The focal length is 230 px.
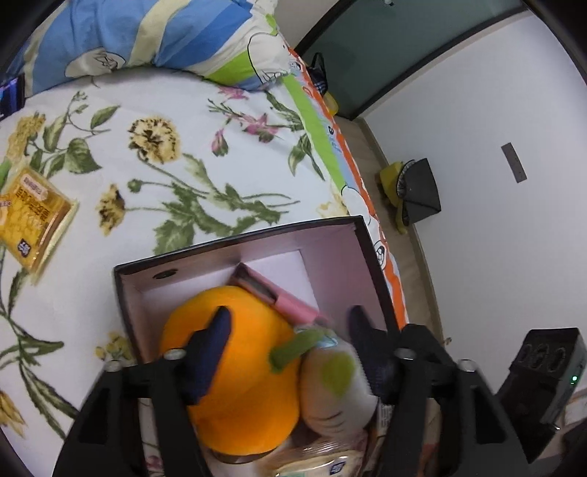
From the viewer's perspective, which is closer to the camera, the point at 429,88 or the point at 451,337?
the point at 429,88

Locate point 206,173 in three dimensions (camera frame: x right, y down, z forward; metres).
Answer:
(-0.105, -0.093, 0.252)

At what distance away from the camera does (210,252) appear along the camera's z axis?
14.5cm

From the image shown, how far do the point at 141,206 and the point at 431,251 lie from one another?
1.758m

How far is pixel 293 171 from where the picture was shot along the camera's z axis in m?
0.322

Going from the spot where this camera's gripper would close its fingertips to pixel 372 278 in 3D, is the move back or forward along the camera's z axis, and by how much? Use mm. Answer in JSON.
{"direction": "forward", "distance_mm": 70}

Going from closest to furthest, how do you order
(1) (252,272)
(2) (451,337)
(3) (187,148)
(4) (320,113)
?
(1) (252,272) < (3) (187,148) < (4) (320,113) < (2) (451,337)

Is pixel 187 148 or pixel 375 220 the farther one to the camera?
pixel 375 220

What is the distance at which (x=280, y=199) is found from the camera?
296 mm

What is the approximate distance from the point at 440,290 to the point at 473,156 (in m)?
1.022

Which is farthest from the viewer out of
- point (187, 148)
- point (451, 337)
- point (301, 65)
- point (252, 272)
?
point (451, 337)

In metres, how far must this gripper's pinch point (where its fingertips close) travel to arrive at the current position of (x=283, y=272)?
0.142

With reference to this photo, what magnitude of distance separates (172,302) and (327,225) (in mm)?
165

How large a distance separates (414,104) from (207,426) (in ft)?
6.320

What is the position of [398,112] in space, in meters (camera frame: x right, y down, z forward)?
(0.830, -1.071, 1.371)

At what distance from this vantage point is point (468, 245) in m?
1.224

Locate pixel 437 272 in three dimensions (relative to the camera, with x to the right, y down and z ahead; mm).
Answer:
(1111, 173, 1458)

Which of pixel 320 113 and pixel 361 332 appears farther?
pixel 320 113

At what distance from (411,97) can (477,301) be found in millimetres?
1609

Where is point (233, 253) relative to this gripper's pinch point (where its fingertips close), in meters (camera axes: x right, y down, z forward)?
(-0.046, -0.032, 0.042)

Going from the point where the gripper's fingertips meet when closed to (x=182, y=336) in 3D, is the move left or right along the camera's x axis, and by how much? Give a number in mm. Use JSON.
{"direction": "left", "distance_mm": 69}

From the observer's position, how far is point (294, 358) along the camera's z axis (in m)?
0.154

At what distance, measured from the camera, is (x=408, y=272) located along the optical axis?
1430 mm

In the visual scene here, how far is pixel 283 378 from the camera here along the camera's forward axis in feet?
0.476

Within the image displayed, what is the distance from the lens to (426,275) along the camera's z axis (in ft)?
4.963

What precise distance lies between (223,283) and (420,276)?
170.1 cm

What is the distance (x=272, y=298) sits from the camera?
0.175 meters
